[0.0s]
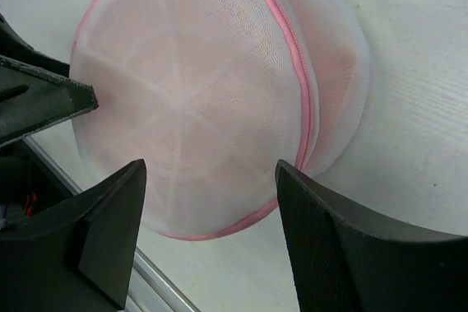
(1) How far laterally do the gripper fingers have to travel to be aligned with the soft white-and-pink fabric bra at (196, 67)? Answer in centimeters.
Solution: 0.6 cm left
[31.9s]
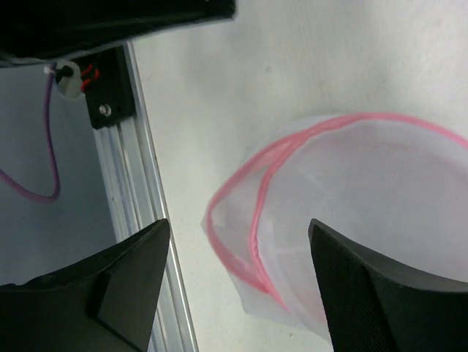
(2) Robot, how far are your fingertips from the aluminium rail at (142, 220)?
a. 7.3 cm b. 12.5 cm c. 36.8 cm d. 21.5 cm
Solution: d
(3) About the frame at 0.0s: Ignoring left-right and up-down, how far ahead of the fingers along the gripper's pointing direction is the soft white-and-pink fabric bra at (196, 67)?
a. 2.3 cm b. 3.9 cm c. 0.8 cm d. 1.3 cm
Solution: b
